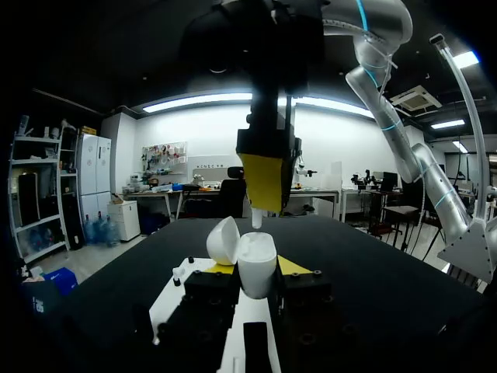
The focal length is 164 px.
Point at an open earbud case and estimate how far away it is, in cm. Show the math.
Position in the image: (257, 259)
Edges: (237, 265), (276, 265)
Size in the image = 276 - 237 = 39 px
Actual size ≈ 2.2 cm
Distance from the camera = focal length · actual size / size in the image = 164 · 2.2 / 39 = 9.3 cm
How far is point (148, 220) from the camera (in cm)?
236.6
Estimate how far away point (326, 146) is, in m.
3.135
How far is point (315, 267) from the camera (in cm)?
29.0
